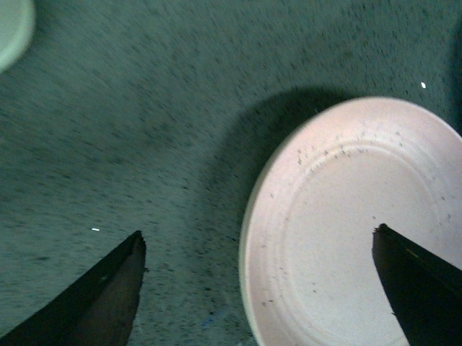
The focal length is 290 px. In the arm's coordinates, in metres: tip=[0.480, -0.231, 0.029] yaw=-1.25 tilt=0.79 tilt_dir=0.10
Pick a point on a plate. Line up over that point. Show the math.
Plate: at (376, 161)
Going straight down, the gripper lands at: (207, 242)
Offset right in the image: about 0.131 m
Offset up in the image: about 0.066 m
Image right, in the arm's axes = (cos(yaw), sin(yaw)) = (cos(-1.25), sin(-1.25)) = (0.315, -0.949)
Image up, in the arm's axes = (-sin(yaw), cos(yaw)) = (0.949, 0.315)
Move = offset right * image right + offset up * image up = 0.131 * (0.315, -0.949) + 0.066 * (0.949, 0.315) = (0.104, -0.104) m
Goal = tip + move = (0.480, -0.231) + (0.104, -0.104) = (0.584, -0.335) m
Length of the move = sqrt(0.104^2 + (-0.104)^2) = 0.147 m
Lined up to begin with (within 0.02 m)? 0.147 >= 0.02, so no
